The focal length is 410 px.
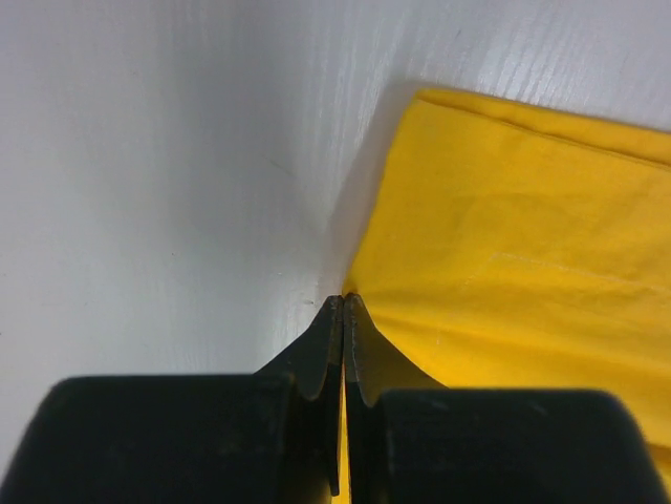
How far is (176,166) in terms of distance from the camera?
0.133 m

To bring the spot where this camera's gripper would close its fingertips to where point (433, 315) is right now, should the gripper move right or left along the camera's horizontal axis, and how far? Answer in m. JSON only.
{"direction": "right", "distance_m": 0.034}

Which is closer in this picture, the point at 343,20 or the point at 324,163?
the point at 343,20

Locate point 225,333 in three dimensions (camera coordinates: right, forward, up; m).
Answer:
(-0.050, 0.177, -0.035)

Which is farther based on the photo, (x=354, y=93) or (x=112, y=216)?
(x=112, y=216)

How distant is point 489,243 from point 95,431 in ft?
0.425

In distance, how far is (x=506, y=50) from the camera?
0.369 ft

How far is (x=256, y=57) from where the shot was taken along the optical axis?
0.376ft

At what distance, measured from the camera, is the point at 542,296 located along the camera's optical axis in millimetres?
148

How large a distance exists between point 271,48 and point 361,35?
25 millimetres

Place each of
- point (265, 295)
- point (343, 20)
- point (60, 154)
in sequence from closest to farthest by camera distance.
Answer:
1. point (343, 20)
2. point (60, 154)
3. point (265, 295)

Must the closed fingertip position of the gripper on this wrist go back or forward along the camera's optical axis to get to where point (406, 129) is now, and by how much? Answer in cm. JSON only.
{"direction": "back", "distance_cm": 2.5}

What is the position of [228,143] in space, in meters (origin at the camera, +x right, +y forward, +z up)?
(-0.036, 0.129, 0.034)

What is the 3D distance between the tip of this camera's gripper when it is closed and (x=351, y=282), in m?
0.010

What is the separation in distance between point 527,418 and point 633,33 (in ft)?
0.416

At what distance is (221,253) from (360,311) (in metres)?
0.060

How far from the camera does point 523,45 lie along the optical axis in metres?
0.112

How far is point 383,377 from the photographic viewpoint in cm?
7.7

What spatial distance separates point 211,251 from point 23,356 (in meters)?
0.115

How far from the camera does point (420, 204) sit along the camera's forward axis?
136mm

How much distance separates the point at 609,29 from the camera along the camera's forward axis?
11.1cm

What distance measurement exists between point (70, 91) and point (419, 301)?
0.434 ft

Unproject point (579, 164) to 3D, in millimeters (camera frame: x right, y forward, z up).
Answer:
(73, 125, 27)

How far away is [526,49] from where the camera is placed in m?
0.112

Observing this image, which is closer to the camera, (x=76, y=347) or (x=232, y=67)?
(x=232, y=67)

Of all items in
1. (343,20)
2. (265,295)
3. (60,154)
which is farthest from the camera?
(265,295)

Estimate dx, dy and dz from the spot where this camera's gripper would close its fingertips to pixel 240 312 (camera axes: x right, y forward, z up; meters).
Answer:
(-0.043, 0.021, -0.006)
